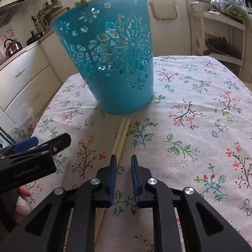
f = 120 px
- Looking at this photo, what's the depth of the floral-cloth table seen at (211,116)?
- 0.140 metres
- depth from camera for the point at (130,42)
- 0.100 metres
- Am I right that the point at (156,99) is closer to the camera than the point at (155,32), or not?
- yes
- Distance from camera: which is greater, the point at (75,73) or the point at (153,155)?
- the point at (75,73)
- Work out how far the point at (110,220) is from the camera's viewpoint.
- 0.090 metres
